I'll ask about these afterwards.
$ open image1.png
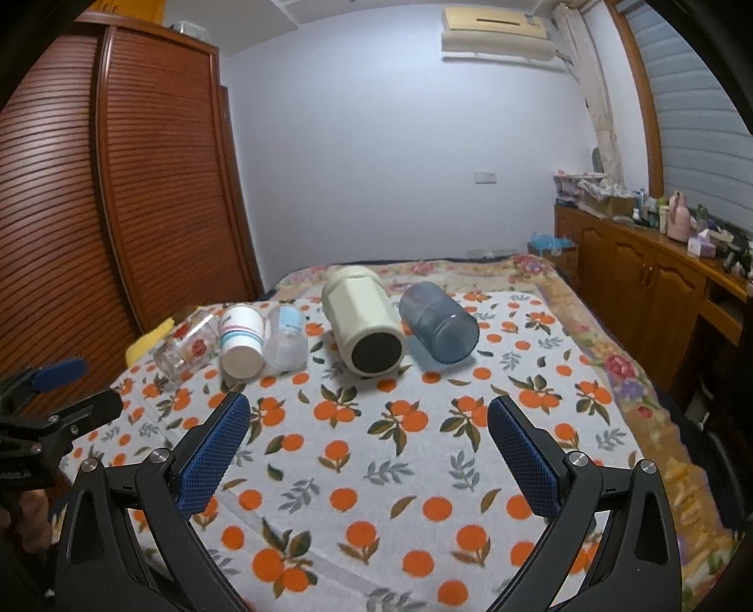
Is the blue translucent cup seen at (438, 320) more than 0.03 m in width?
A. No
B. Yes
B.
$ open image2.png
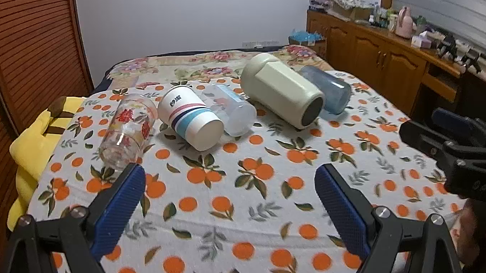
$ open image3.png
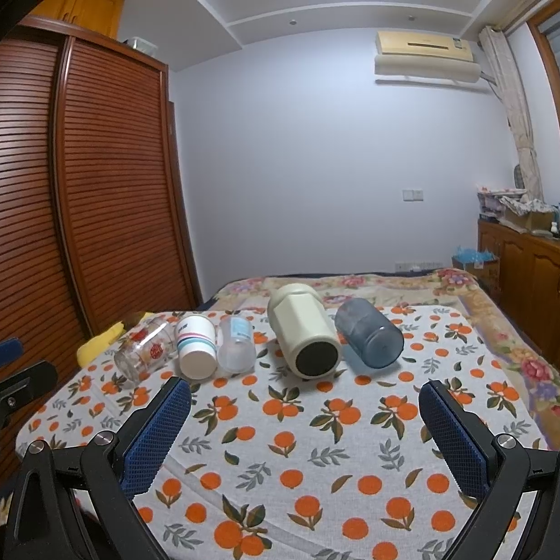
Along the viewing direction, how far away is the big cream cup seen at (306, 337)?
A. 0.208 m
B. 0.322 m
B.
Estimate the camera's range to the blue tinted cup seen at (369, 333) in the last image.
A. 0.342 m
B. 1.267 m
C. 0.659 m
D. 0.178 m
A.
